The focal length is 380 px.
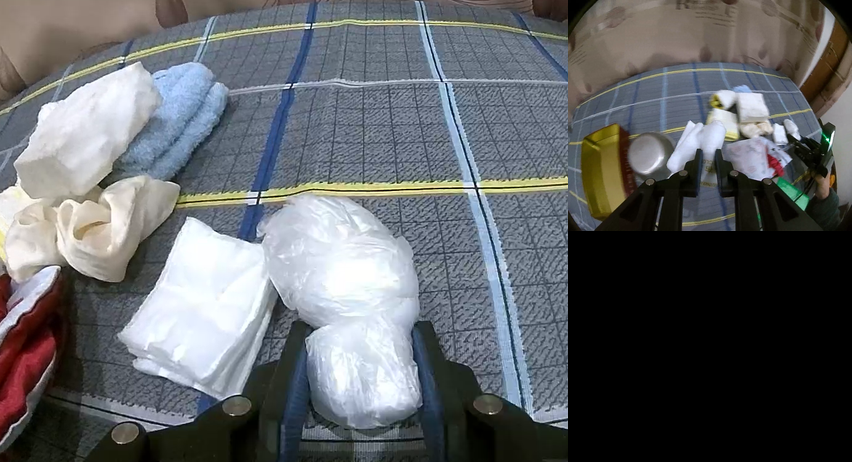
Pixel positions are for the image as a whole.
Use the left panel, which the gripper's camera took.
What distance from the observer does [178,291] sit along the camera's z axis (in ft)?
0.446

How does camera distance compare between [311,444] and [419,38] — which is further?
[419,38]

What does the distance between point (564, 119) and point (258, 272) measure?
0.197 m

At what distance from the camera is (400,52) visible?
26.1 cm

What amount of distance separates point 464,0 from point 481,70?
15.6 cm

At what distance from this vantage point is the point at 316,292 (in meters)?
0.101

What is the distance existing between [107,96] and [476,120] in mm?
198

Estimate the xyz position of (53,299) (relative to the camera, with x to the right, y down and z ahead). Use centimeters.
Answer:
(-10.0, 2.8, 13.8)

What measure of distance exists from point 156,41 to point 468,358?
1.329 ft

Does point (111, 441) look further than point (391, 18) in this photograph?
No

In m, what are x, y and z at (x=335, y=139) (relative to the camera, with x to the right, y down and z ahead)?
(0.027, -0.049, 0.201)

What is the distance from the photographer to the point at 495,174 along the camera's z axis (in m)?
0.159

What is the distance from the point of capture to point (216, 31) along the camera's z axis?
33.9 cm

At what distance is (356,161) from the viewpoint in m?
0.185

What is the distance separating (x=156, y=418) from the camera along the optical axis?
119mm

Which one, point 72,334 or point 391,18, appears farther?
point 391,18

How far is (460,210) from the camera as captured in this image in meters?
0.150

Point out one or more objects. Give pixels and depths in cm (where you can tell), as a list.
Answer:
- light blue towel (178,121): 20.8 cm
- crumpled clear plastic bag (346,286)
- white foam block (88,133): 15.0 cm
- cream cloth (100,228): 14.8 cm
